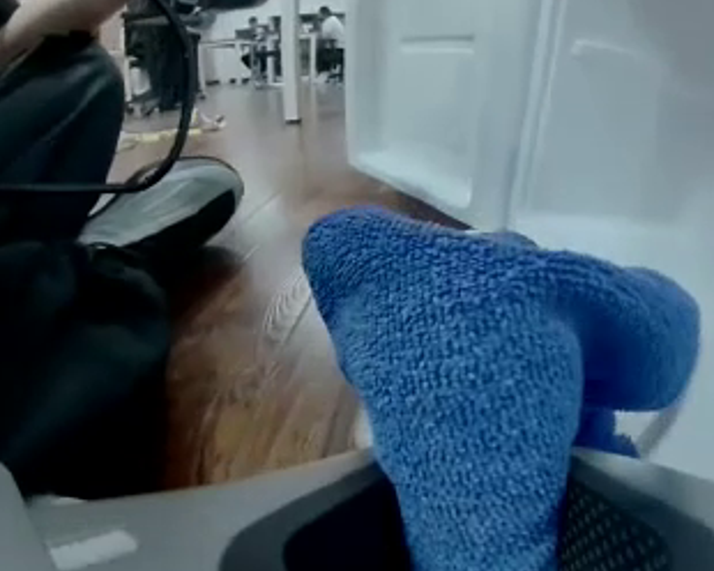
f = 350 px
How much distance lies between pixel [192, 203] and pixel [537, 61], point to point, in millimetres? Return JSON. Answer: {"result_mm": 378}
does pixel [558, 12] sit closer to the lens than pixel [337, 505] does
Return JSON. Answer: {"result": false}
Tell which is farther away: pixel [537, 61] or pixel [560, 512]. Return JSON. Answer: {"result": "pixel [537, 61]"}
